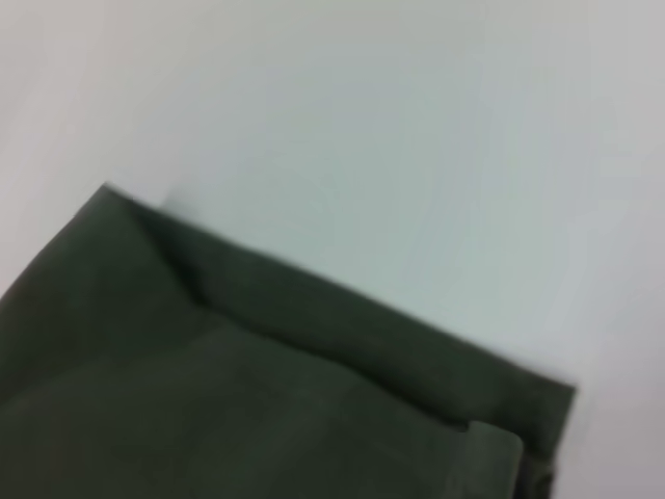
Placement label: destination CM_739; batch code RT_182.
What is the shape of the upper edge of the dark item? The upper edge is mostly straight and slopes down to the right, with a pointed corner at its left end.
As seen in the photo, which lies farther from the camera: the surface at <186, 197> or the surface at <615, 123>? surface at <186, 197>
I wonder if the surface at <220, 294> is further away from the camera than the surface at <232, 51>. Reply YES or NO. NO.
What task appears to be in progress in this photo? Possibly handling dark fabric
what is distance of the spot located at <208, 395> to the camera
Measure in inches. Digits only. 10.8
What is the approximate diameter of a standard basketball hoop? A standard basketball hoop has an inner diameter of about 45.7 centimetres, or 18 inches.
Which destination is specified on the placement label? CM_739
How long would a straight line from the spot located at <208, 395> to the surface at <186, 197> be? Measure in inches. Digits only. 4.4
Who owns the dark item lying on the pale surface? The photo does not show who owns it, so I cannot tell.
